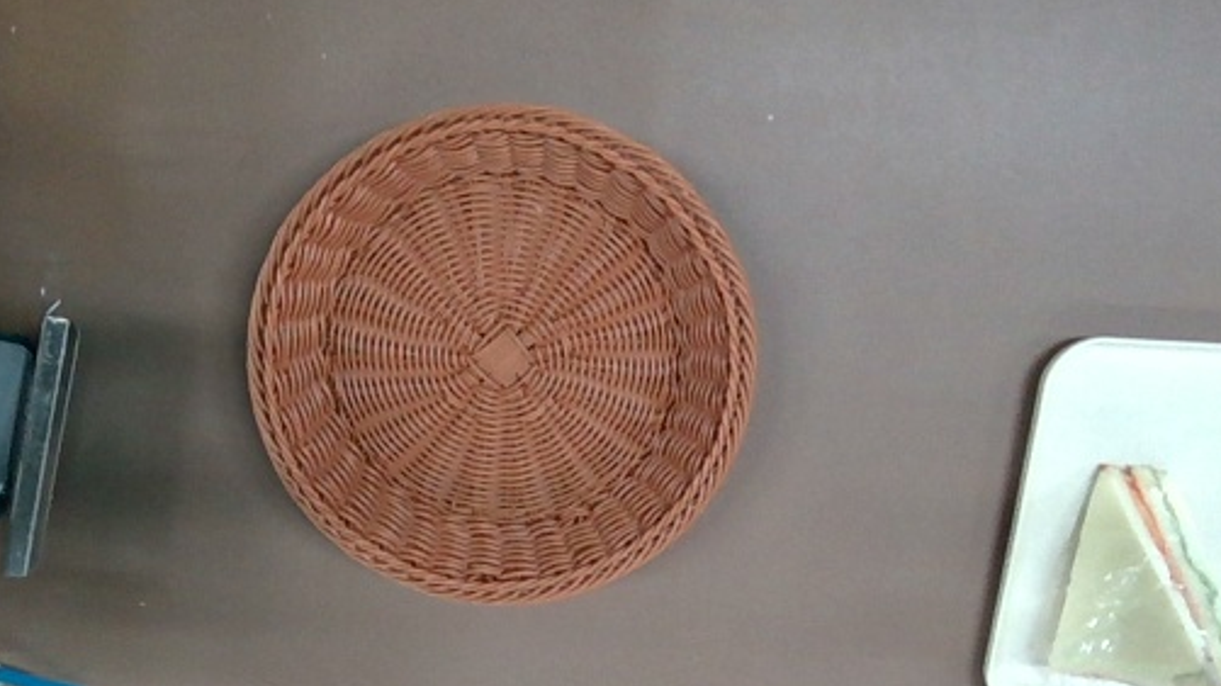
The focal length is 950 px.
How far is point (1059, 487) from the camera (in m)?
0.617
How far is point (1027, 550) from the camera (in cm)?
62.9
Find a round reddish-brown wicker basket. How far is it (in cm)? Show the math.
Position in the image: (502, 351)
Edge pixels: (249, 353), (755, 353)
Size in pixels = 755 - 249 = 506 px
True size ~ 29.1 cm
Depth = focal length * true size / size in pixels = 950 * 29.1 / 506 = 54.6 cm
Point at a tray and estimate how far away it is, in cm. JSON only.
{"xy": [1188, 407], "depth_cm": 60.4}
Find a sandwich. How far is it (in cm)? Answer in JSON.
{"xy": [1144, 621], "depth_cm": 63.7}
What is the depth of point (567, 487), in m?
0.605
